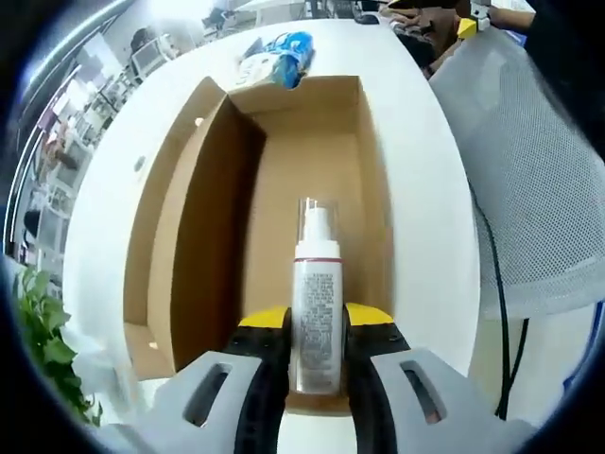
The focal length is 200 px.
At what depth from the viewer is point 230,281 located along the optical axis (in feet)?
0.662

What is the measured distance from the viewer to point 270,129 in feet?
0.808

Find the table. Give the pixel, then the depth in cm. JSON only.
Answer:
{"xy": [425, 190], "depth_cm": 21.5}

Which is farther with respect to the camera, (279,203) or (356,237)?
(279,203)

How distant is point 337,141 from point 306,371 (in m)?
0.248

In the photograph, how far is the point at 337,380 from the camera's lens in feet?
0.258

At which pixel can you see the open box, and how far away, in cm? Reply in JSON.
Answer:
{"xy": [273, 171], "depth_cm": 24.5}

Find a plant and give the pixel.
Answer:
(48, 340)

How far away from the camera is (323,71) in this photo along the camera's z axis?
0.315 meters

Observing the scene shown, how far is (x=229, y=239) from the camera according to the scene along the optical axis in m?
0.210

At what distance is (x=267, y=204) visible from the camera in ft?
0.758

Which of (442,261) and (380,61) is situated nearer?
(442,261)

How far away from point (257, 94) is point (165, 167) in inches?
7.46

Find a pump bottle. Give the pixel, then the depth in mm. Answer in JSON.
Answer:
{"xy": [317, 303], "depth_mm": 100}

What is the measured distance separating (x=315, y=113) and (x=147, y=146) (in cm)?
39.4

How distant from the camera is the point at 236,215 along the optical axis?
0.223 metres

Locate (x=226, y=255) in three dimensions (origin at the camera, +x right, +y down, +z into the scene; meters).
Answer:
(-0.092, 0.040, 0.203)

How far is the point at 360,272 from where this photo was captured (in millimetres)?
193

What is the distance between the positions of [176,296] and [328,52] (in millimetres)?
526

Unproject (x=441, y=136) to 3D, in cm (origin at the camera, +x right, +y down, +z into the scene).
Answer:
(20.2, -12.6, 23.8)

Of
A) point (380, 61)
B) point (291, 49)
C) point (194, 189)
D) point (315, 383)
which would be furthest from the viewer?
point (380, 61)
